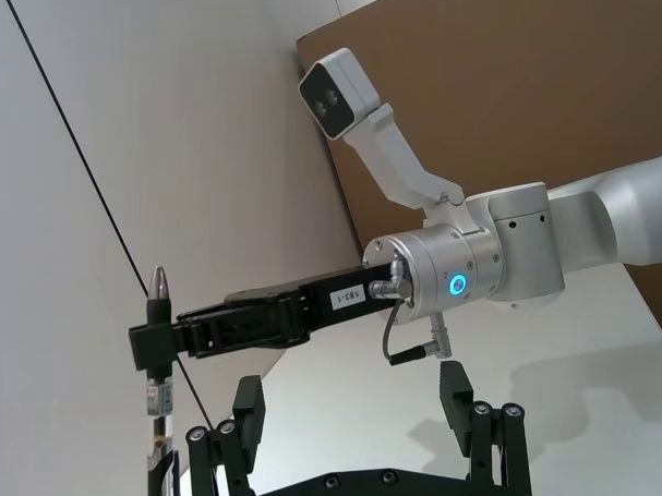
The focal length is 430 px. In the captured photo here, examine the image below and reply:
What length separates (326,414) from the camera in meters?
0.521

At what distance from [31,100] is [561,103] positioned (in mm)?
801

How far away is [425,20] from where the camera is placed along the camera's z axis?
2.660ft

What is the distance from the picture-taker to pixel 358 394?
0.544 m

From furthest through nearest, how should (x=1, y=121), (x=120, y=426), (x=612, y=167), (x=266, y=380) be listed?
1. (x=612, y=167)
2. (x=266, y=380)
3. (x=120, y=426)
4. (x=1, y=121)

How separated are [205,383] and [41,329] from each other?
0.727 feet

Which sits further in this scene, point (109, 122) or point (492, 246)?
point (109, 122)

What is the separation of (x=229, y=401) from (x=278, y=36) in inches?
29.05

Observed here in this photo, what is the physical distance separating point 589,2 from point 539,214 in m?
0.620

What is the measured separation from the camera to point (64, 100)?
45.7 cm

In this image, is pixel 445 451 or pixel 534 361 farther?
pixel 534 361

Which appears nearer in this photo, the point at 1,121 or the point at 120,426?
the point at 1,121

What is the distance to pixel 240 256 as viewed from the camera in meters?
0.676

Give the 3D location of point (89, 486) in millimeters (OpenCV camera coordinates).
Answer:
(-232, 229, 415)

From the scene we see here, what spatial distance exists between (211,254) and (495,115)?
591 mm

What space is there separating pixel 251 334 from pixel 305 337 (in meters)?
0.026

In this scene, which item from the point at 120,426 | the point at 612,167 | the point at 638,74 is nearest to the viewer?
the point at 120,426

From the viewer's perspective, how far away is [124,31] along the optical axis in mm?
543

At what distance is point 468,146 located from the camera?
86.0 centimetres

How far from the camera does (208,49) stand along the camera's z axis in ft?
2.261

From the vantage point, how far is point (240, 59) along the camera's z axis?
0.769 meters

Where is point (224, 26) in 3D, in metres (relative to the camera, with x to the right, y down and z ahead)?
(-0.186, -0.385, 0.737)

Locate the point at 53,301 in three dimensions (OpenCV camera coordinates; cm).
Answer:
(-26.7, 5.2, 41.4)
